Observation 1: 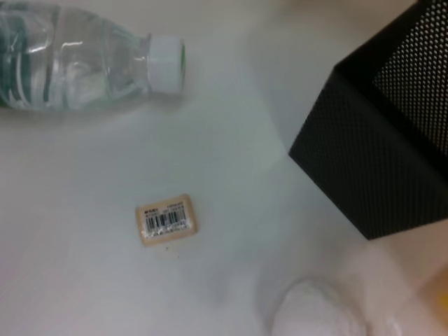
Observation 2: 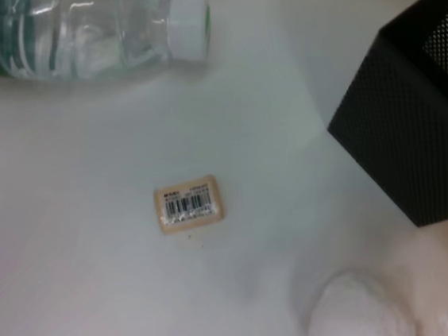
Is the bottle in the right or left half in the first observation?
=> left
